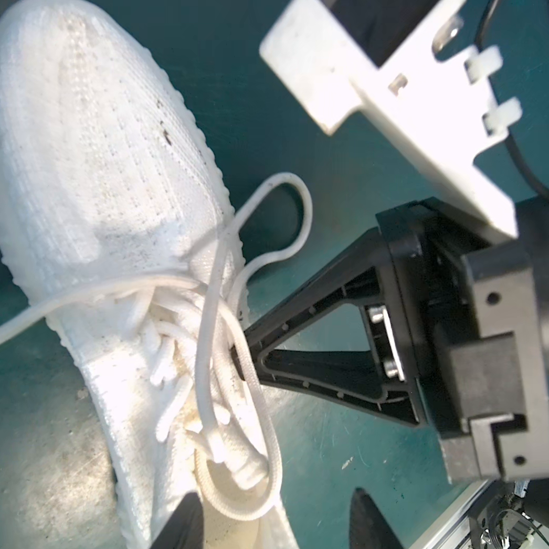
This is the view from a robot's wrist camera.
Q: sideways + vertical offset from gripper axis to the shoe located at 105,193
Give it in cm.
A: left 6.1, up 6.1
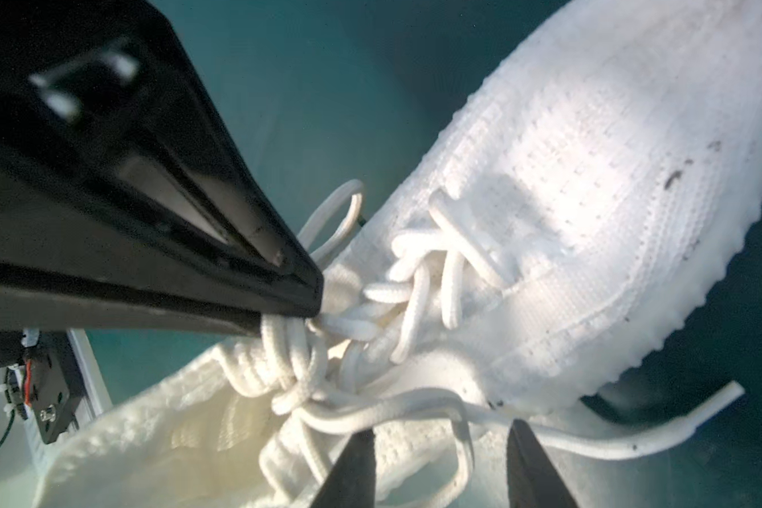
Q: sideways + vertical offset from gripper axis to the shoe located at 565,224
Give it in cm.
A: right 3.9, up 3.8
